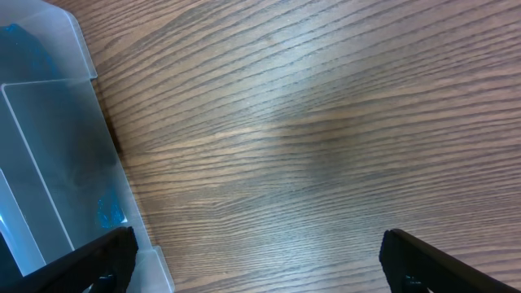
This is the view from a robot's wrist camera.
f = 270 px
> which way to nudge the arm for the container at 49,163, left or right
Confirmed: left.
> What advance is still needed to bring the fingertips level with the container at 49,163?
Estimated 4.9 inches.
